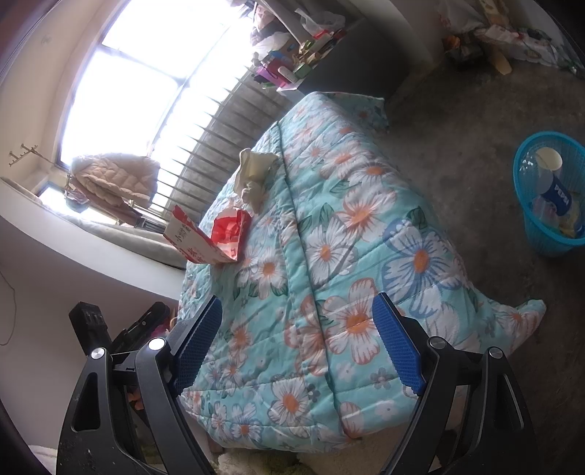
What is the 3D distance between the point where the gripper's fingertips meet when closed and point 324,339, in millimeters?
77

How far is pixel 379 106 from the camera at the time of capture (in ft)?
1.59

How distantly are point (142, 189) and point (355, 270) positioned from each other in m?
2.12

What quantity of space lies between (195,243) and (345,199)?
0.27m

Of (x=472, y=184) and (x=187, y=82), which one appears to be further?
(x=187, y=82)

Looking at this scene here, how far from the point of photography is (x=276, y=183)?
0.34m

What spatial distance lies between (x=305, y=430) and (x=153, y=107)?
8.468 feet

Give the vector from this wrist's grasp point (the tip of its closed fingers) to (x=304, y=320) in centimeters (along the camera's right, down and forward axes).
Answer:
(0.5, 3.9, 7.4)

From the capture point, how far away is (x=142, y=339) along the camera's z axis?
0.20 metres

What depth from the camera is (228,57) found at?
1.52 metres

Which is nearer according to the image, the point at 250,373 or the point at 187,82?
the point at 250,373

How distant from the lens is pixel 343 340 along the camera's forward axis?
0.554 ft

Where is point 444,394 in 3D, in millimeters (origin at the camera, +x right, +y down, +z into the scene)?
(46, 48, 46)

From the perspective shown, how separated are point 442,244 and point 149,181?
2218mm

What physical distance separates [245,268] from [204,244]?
88mm

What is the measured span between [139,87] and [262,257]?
8.208 feet

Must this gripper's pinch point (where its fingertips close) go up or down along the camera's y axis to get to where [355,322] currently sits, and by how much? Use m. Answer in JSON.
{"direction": "down", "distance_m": 0.029}

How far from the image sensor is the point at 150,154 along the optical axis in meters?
1.87

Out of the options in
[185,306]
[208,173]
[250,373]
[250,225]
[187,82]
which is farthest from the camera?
[208,173]

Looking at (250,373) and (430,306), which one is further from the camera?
(250,373)

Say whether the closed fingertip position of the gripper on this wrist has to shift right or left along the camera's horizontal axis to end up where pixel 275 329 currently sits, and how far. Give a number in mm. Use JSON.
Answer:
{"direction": "left", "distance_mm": 26}

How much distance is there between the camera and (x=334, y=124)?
304mm

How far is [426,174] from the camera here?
670 mm

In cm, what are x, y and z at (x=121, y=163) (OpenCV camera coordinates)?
(-163.3, -70.6, 151.3)

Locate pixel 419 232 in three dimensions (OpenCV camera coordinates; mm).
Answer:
(93, -6, 156)

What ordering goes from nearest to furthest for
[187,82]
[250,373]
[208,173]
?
[250,373] < [187,82] < [208,173]

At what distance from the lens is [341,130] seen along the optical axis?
28.6cm
